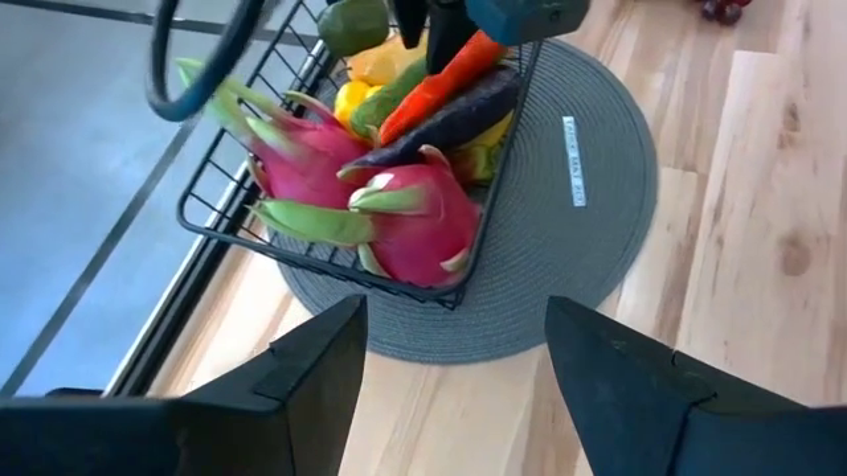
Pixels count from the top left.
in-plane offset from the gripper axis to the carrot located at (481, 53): right: 3 centimeters and up: 8 centimeters
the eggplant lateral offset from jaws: right: 3 centimeters
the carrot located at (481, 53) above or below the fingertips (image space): above
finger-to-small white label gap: 32 centimeters
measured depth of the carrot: 33 centimeters
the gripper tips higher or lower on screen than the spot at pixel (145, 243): lower
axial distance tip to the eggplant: 25 centimeters
